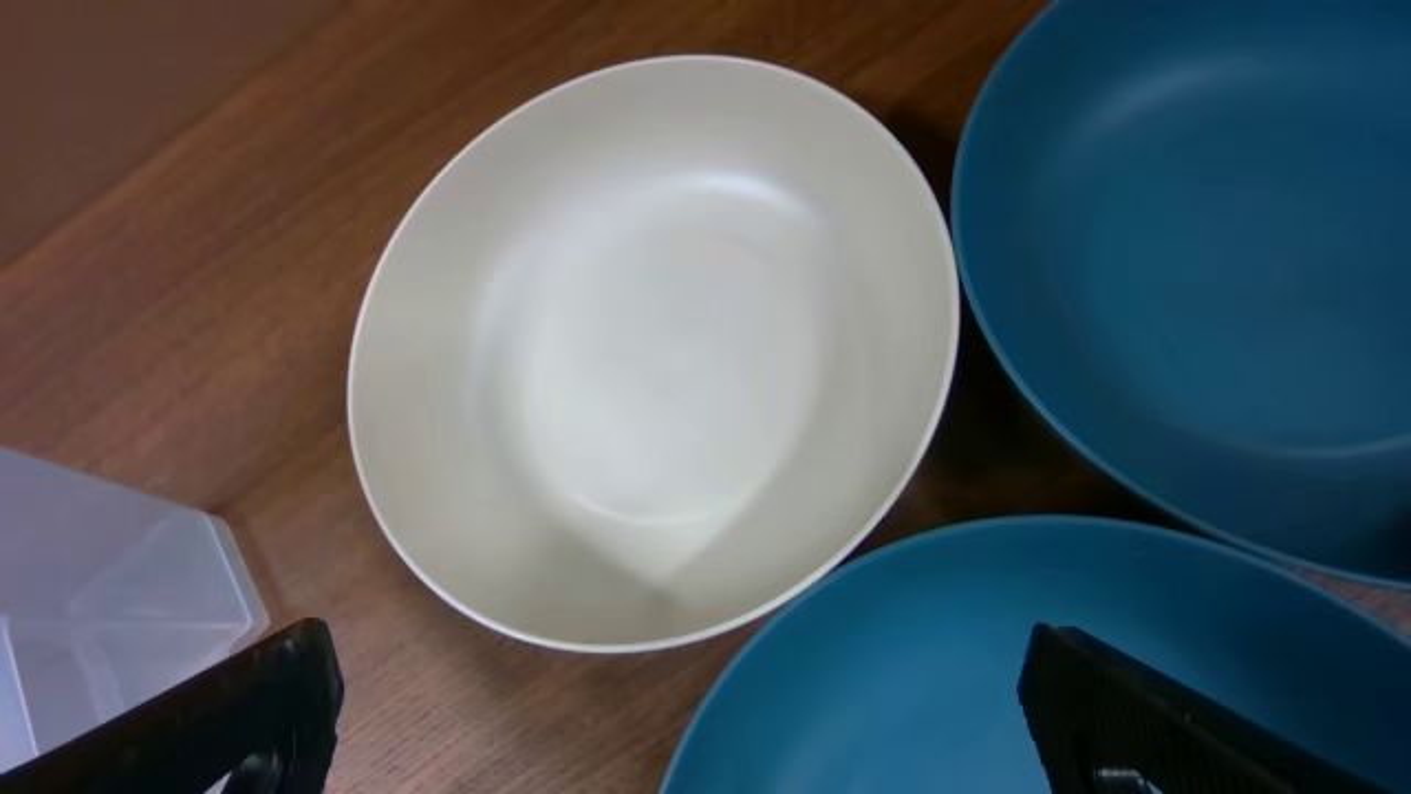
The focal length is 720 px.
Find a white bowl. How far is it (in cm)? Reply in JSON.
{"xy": [658, 323], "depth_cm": 27.7}
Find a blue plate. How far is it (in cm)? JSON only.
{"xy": [860, 702], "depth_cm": 20.6}
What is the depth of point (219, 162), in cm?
38.5
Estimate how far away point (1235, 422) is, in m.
0.215
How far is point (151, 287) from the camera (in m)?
0.366
